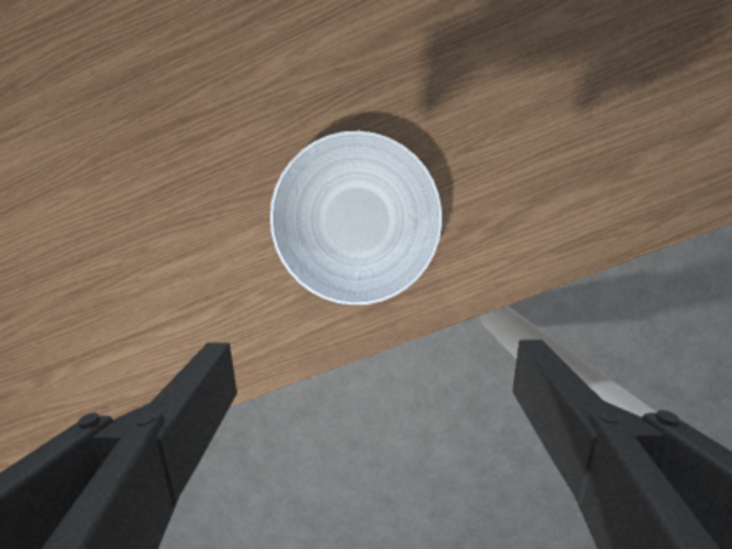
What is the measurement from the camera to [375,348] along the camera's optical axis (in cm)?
49.9

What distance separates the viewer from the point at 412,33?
1.414 feet

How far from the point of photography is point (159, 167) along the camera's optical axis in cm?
46.3

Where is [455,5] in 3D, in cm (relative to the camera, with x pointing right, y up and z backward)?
(10.3, 31.0, -42.5)

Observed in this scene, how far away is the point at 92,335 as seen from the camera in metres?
0.503

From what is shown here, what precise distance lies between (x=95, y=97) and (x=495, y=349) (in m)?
1.089

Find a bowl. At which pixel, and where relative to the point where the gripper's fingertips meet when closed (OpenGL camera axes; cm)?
[356,218], offset (-1.5, 10.8, -32.1)

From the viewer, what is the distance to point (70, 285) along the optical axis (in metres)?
0.491

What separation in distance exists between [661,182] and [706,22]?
0.181m

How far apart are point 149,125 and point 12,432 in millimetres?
483

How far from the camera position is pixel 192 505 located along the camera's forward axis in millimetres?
1243

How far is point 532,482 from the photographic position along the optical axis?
3.956 feet

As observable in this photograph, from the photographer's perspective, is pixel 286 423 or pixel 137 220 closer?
pixel 137 220

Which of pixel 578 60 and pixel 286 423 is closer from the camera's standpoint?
pixel 578 60

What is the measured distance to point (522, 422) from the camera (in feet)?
3.837

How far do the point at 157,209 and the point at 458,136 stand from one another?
388 millimetres

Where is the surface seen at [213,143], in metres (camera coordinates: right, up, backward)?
(-0.188, 0.162, -0.456)
